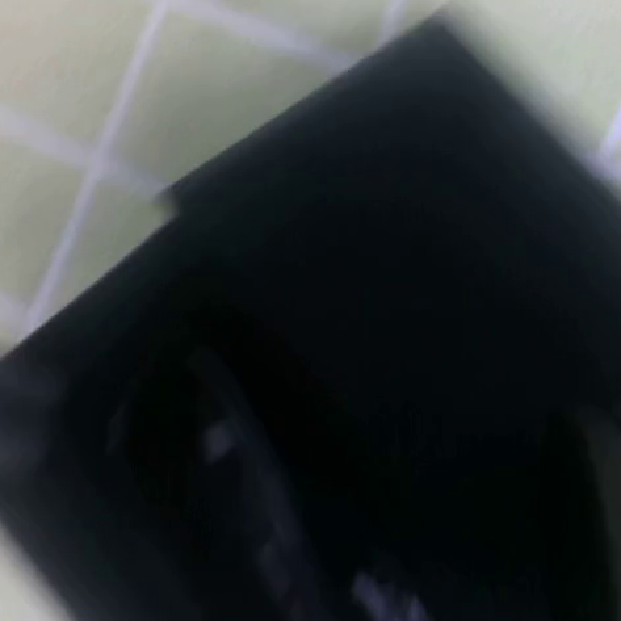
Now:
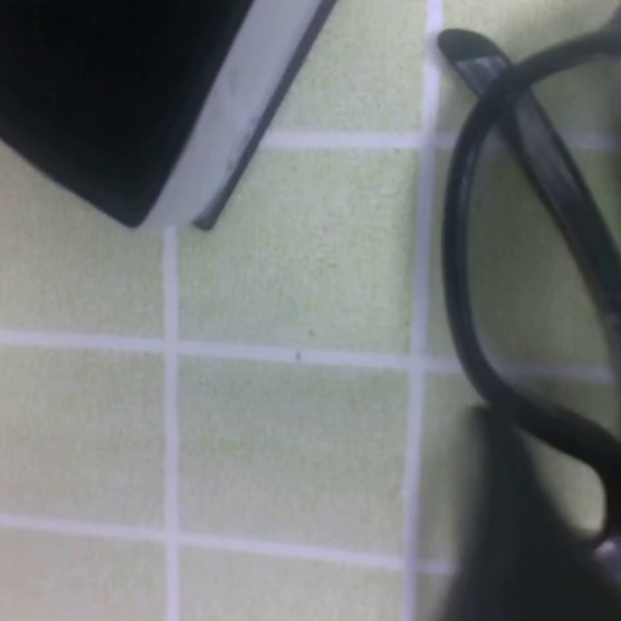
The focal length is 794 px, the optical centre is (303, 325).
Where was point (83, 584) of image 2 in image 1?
out of view
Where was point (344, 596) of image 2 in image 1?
out of view
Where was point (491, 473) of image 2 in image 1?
on the gripper
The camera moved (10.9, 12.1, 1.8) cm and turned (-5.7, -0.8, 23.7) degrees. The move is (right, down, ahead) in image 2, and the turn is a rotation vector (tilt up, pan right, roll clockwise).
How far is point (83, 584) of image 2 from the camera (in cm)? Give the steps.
Match in image 1: out of view, so can't triangulate
Depth ≈ 17.4 cm
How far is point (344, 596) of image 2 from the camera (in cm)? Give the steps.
Match in image 1: out of view, so can't triangulate
Depth ≈ 16.1 cm
